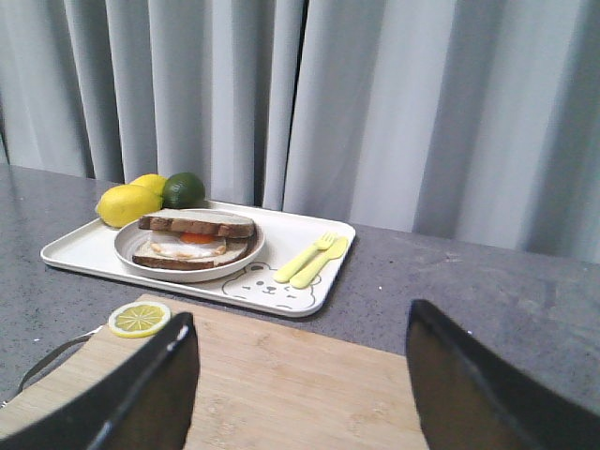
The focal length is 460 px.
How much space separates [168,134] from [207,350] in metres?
0.508

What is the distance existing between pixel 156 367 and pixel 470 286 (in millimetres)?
574

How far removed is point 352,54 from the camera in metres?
0.721

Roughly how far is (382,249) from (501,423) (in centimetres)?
62.9

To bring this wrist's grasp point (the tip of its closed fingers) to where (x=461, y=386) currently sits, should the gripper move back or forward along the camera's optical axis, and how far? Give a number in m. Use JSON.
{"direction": "back", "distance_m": 0.035}

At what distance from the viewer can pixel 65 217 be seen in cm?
73.3

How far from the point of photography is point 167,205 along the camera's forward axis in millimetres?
732

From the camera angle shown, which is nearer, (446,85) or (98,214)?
(446,85)

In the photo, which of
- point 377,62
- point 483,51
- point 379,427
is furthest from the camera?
point 377,62

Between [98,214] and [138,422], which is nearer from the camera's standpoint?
[138,422]

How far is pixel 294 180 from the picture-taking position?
0.785 m

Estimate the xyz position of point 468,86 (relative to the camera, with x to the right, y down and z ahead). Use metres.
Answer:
(0.254, -0.189, 0.689)

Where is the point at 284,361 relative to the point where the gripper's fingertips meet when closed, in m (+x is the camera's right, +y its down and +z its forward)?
(-0.015, 0.102, 0.303)

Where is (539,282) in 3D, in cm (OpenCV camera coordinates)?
(32.1, 9.1, 61.8)

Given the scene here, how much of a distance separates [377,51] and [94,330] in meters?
0.556

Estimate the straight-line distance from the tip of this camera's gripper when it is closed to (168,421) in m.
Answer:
0.040

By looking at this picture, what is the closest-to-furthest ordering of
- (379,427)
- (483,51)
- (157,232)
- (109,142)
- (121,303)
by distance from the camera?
(379,427)
(121,303)
(157,232)
(483,51)
(109,142)

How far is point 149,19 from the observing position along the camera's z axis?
76.1cm

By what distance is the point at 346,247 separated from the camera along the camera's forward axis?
0.665 metres

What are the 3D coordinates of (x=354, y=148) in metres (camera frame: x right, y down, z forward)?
(0.099, -0.113, 0.791)

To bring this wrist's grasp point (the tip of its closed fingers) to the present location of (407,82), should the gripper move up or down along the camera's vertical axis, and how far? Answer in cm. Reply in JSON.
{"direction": "up", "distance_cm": 23.1}

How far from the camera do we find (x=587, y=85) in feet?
2.095

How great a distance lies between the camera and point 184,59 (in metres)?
0.803

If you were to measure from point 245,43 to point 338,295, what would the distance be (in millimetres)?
430

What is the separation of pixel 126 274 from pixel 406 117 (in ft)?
1.531

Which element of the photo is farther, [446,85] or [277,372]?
[446,85]

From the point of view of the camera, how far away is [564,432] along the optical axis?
0.061 meters
